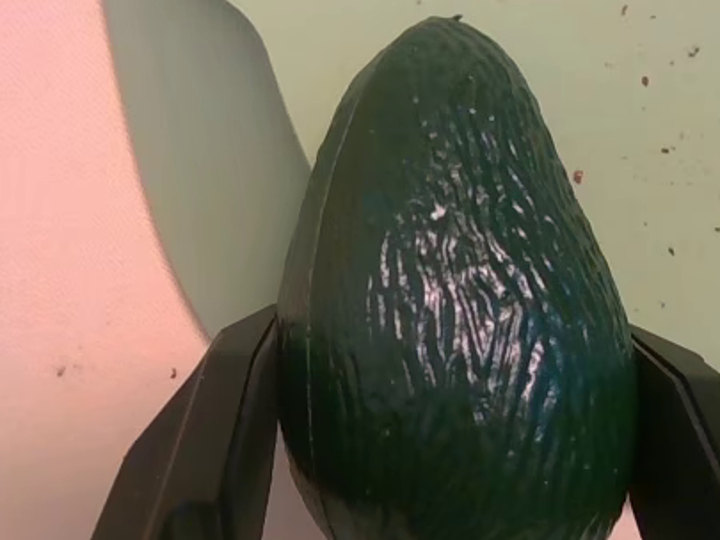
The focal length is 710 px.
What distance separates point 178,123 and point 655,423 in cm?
10.1

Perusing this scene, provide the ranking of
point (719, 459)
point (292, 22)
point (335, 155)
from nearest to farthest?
point (719, 459), point (335, 155), point (292, 22)

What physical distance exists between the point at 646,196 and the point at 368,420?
8.5 cm

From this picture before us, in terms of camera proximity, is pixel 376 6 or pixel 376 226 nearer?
pixel 376 226

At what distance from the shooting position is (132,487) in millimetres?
82

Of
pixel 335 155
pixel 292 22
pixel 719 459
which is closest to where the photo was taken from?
pixel 719 459

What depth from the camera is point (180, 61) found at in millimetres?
136

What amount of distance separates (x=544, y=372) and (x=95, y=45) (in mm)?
103

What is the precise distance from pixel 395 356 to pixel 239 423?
22 mm

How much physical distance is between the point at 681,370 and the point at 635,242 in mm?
51

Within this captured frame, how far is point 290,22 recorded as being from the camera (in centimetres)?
13.4

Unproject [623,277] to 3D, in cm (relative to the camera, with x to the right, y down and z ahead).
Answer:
(5.6, 0.2, 14.8)

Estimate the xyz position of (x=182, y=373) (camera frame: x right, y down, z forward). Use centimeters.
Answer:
(-3.8, 2.2, 15.2)

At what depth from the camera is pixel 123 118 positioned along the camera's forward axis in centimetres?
13.9

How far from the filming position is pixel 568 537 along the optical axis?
0.096 metres

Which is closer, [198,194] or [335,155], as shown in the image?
[335,155]

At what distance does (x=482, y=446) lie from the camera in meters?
0.091

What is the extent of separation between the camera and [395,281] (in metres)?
0.094

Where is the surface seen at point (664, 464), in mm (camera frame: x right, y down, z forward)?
(44, 28, 98)

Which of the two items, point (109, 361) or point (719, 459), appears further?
point (109, 361)

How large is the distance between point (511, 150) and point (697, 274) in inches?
2.90

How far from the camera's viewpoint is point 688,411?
93 millimetres

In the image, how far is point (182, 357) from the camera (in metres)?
0.151
